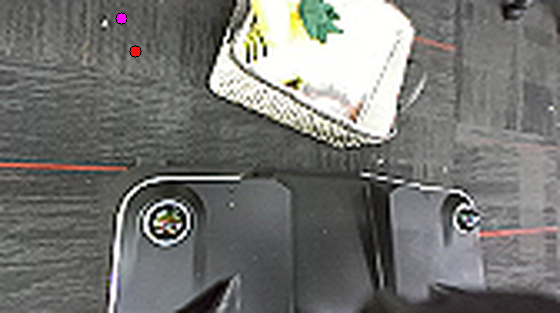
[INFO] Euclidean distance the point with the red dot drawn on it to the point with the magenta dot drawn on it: 2.8 in
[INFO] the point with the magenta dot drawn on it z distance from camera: 23.9 in
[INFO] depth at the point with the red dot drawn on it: 24.2 in
